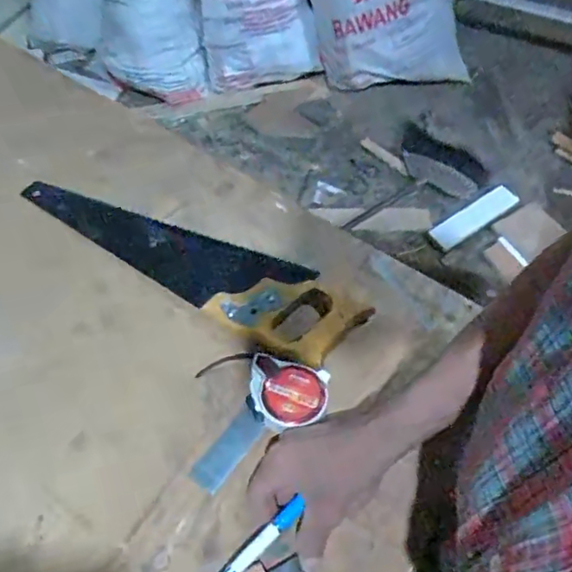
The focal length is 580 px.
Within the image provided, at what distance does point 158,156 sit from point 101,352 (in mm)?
264

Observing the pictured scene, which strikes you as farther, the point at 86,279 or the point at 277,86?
the point at 277,86

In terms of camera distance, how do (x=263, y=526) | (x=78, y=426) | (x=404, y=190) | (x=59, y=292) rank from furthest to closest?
(x=404, y=190)
(x=59, y=292)
(x=78, y=426)
(x=263, y=526)

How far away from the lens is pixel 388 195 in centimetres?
171.4

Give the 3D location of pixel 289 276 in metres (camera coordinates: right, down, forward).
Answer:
(0.004, -0.010, 0.596)

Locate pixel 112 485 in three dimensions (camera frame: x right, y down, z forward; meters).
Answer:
(-0.154, 0.176, 0.510)

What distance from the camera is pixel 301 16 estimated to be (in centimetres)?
174.9

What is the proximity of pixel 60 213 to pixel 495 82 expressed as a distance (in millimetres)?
1655

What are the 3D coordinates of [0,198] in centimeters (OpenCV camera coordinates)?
(-34.2, -10.5, 68.9)

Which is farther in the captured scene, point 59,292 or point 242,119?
point 242,119

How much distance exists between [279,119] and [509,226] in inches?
30.55

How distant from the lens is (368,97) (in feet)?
6.106

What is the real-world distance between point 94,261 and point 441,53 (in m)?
1.589

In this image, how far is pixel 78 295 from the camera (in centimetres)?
59.6

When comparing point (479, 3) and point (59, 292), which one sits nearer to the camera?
point (59, 292)

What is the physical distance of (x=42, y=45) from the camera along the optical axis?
195.3cm

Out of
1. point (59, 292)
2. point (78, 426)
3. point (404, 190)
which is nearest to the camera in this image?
point (78, 426)

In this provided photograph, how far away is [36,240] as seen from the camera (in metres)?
0.622

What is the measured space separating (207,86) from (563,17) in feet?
3.917

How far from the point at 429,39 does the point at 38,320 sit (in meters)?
1.627

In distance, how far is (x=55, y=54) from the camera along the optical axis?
2000 mm

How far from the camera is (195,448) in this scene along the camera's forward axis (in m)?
0.530

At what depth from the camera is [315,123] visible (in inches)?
71.65
